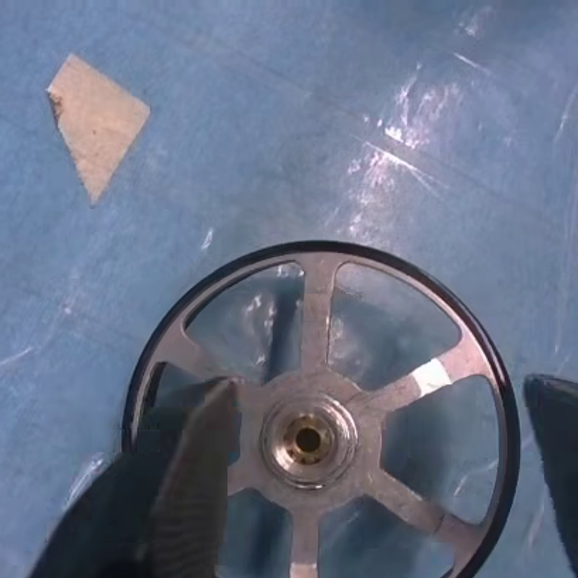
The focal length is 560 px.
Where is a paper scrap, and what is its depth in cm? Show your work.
Position in the image: (99, 119)
Edges: (52, 106), (124, 156)
Size in pixels = sqrt((124 - 52)^2 + (156 - 106)^2) = 88 px
Real size ≈ 2.2 cm
Depth = focal length * real size / size in pixels = 560 * 2.2 / 88 = 14.0 cm
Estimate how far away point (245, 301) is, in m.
0.142
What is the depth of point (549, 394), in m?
0.095
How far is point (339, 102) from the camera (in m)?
0.148
